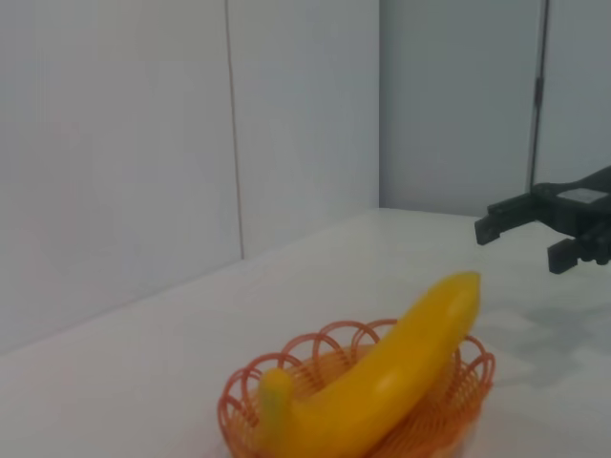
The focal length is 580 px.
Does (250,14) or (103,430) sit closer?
(103,430)

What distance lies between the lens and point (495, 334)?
1.669 feet

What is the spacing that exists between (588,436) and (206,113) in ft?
1.614

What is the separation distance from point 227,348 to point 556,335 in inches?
11.11

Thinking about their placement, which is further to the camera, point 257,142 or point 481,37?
point 481,37

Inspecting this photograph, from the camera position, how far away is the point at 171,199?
0.635 metres

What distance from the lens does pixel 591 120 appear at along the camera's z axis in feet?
2.798

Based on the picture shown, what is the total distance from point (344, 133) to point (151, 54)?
41.1 centimetres

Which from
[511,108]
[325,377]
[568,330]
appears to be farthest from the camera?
[511,108]

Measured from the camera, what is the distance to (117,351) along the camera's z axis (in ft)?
1.638

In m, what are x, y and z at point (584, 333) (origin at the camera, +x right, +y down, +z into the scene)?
(0.247, 0.088, 0.507)

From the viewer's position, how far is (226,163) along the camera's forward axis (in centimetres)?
70.5

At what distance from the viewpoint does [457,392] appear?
1.145 ft

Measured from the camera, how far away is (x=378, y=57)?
3.307 ft

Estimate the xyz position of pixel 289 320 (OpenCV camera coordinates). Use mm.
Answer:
(-9, 85, 555)

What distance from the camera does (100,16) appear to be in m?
0.536

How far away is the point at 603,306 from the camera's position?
564mm

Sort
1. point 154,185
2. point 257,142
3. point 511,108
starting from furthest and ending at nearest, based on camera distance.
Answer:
point 511,108, point 257,142, point 154,185

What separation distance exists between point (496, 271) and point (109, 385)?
44.5cm

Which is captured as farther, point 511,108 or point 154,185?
point 511,108

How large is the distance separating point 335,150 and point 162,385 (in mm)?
564

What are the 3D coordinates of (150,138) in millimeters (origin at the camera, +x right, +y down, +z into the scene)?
(-153, -96, 600)

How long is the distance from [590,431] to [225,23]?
0.547 meters
